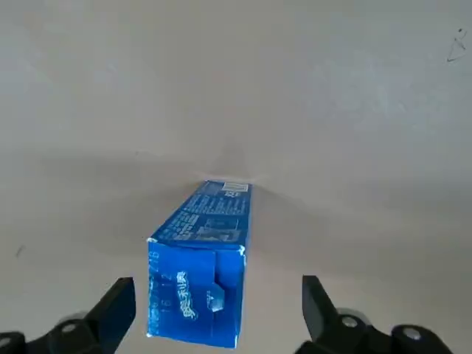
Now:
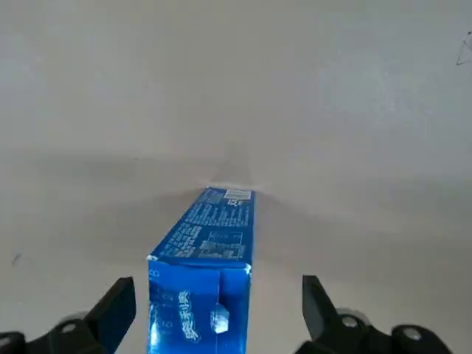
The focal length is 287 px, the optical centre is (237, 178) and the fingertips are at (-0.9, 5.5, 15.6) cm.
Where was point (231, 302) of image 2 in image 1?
[226, 282]
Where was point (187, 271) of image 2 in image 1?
[185, 252]
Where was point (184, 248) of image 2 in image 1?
[182, 233]
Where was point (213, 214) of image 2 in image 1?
[211, 204]
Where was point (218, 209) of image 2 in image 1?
[216, 199]
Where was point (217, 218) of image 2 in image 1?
[215, 208]
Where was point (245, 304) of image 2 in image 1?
[240, 285]
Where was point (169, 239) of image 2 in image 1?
[168, 224]
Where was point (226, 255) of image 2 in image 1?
[222, 238]
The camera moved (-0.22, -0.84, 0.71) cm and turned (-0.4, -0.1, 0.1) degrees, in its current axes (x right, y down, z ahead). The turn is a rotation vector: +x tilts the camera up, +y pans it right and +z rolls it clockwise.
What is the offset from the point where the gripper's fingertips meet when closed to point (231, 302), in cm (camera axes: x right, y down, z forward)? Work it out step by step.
In image 1: (226, 282)
Lens distortion: small
Corrected for the turn = (226, 282) rotated by (0.4, 0.1, -0.1) degrees = (227, 280)
Parallax in y = 280 - 302 = -22 px
Pixels from centre = 280 - 178 = 102 px
Depth = (focal length * move down - pixels from centre * move ahead) / parallax = (287 * (-0.84) - 102 * 0.71) / (-22) = (-241.08 - 72.42) / (-22) = -313.5 / (-22) = 14.2 cm
Right of the camera = (x - centre x) * depth / focal length = (231 - 237) * 14.2 / 287 = -0.3 cm
Down from the camera = (y - centre y) * depth / focal length = (302 - 178) * 14.2 / 287 = 6.1 cm
Offset = (right, down, depth) - fingertips = (-0.3, 6.1, 14.2) - (-0.9, 5.5, 15.6) = (0.6, 0.6, -1.4) cm
If I closed now, would that point be between the fingertips? yes
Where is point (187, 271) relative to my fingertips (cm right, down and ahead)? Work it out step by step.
In image 1: (185, 252)
Lens distortion: small
Corrected for the turn = (185, 252) rotated by (0.4, 0.1, -0.1) degrees = (186, 250)
Parallax in y = 250 - 271 = -21 px
Pixels from centre = 250 - 178 = 72 px
Depth = (focal length * move down - pixels from centre * move ahead) / parallax = (287 * (-0.84) - 72 * 0.71) / (-21) = (-241.08 - 51.12) / (-21) = -292.2 / (-21) = 13.9 cm
Right of the camera = (x - centre x) * depth / focal length = (187 - 237) * 13.9 / 287 = -2.4 cm
Down from the camera = (y - centre y) * depth / focal length = (271 - 178) * 13.9 / 287 = 4.5 cm
Offset = (right, down, depth) - fingertips = (-2.4, 4.5, 13.9) - (-0.9, 5.5, 15.6) = (-1.5, -1.0, -1.7) cm
If I closed now, would that point be between the fingertips? maybe
